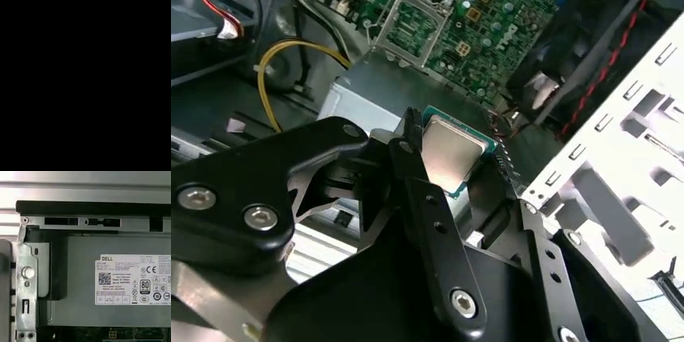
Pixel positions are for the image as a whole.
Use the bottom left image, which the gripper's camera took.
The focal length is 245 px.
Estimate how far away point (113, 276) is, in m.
0.21
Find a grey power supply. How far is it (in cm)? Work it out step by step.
Location: (125, 281)
Endpoints: (125, 326), (126, 234)
Apparent span = √((126 - 125)² + (326 - 234)²) = 92 px
Physical span ≈ 7.7 cm
Distance from the camera = focal length · physical span / apparent span = 245 · 7.7 / 92 = 20.5 cm
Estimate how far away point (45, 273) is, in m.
0.19
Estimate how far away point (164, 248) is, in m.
0.21
